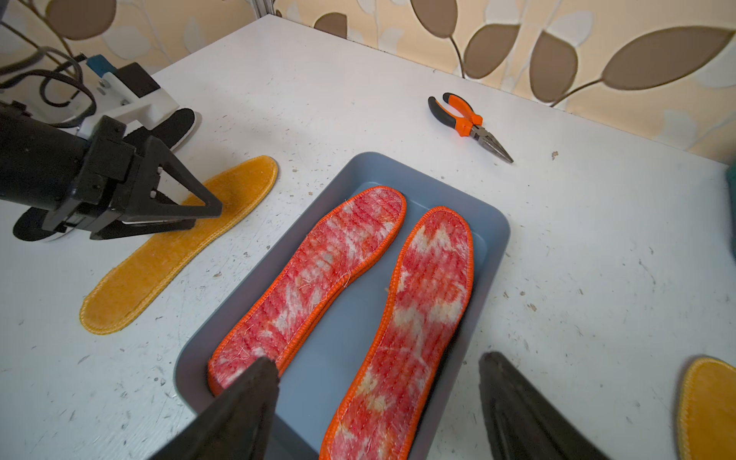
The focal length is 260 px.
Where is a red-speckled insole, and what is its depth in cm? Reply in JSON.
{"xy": [349, 240], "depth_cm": 27.0}
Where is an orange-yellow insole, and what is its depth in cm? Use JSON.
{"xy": [128, 288], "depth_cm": 25.7}
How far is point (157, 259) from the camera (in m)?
0.275
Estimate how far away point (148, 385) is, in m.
0.219
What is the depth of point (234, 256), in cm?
28.3
